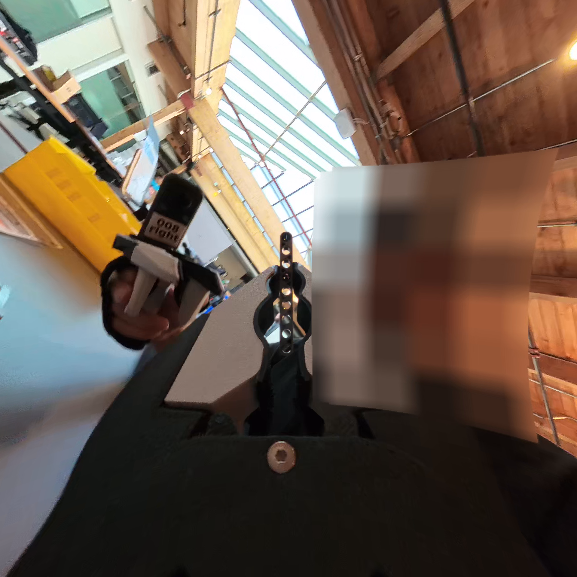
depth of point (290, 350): 14.6 centimetres
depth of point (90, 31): 441.8 centimetres
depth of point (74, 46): 444.4 centimetres
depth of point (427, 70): 216.1 centimetres
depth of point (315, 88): 490.2 centimetres
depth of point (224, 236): 410.7 centimetres
